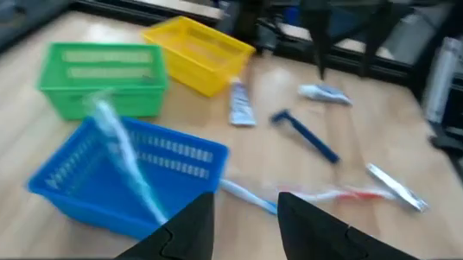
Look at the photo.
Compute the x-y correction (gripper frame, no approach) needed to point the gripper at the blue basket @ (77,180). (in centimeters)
left 16.0 centimeters / down 6.5 centimeters
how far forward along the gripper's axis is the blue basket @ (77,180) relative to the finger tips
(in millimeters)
164 millimeters
